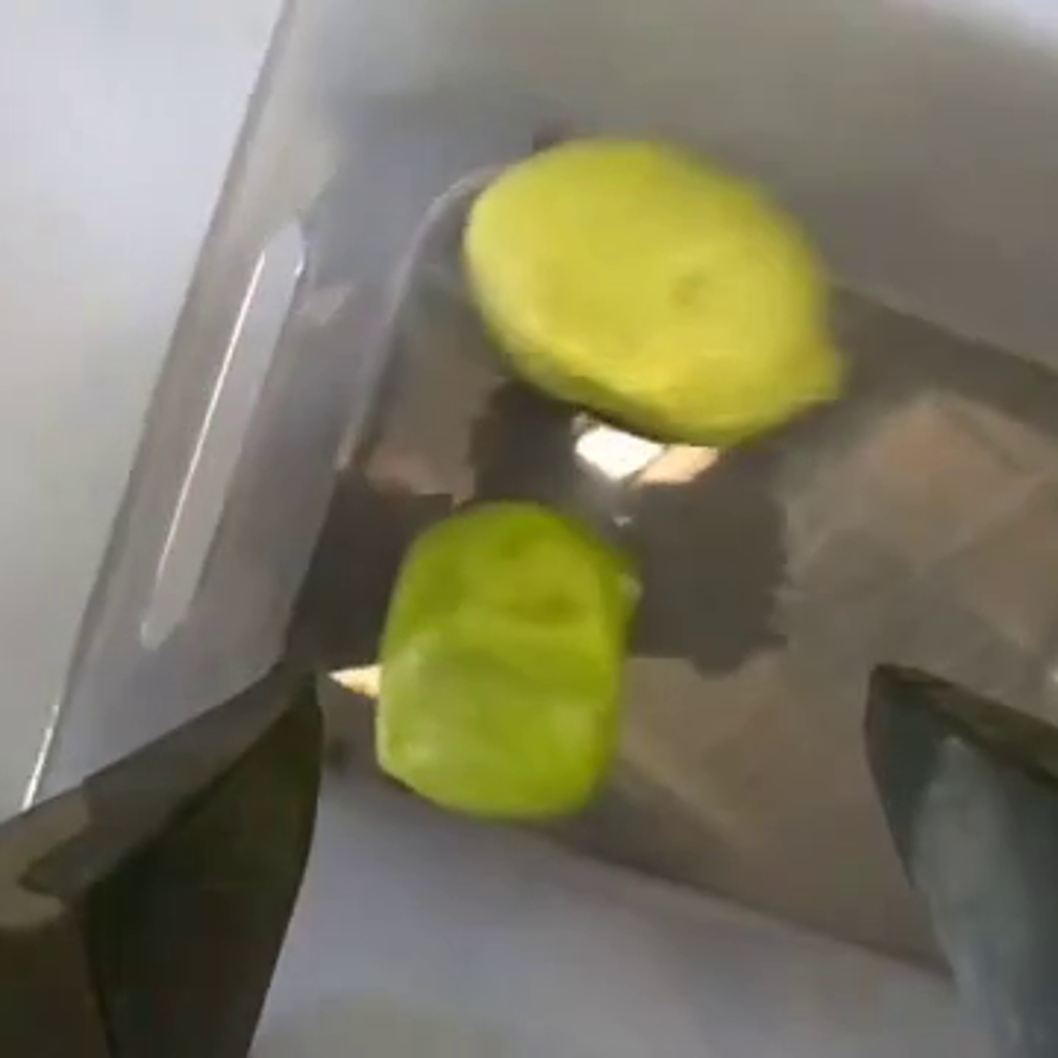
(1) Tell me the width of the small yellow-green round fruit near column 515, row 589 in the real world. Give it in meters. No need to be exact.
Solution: 0.03 m
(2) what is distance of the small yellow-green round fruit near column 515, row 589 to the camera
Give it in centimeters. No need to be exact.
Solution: 13 cm
